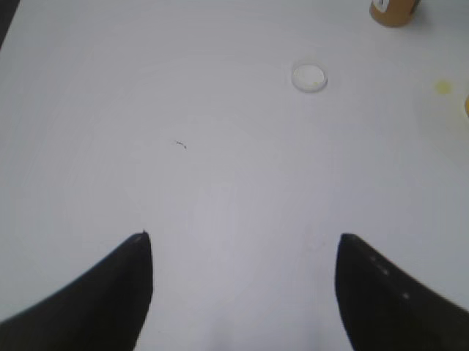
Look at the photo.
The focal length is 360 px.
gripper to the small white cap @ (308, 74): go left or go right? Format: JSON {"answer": "right"}
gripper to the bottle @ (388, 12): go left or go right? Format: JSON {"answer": "right"}
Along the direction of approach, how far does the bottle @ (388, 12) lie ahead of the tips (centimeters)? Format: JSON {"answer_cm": 36}
